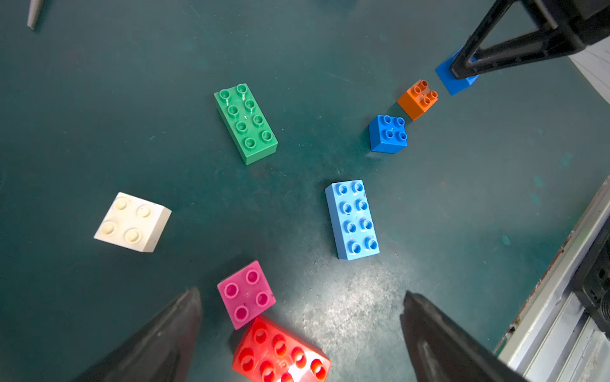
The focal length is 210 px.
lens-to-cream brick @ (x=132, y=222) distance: 5.8 in
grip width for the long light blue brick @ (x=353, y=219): 1.4 in
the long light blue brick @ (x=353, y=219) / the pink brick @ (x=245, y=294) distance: 4.0 in
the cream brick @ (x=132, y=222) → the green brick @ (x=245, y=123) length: 4.2 in
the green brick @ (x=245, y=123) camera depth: 7.2 in
